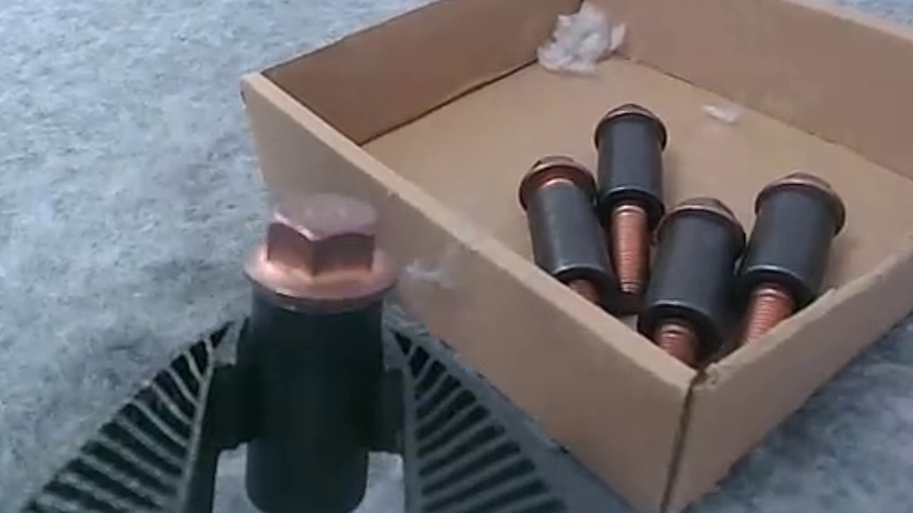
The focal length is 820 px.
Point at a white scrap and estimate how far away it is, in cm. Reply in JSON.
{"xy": [579, 35], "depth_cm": 30.4}
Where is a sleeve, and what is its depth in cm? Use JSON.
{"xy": [304, 430], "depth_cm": 11.2}
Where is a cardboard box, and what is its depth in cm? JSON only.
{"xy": [488, 302], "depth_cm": 17.3}
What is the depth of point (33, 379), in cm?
20.4
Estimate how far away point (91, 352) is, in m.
0.210
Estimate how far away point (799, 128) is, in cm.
26.3
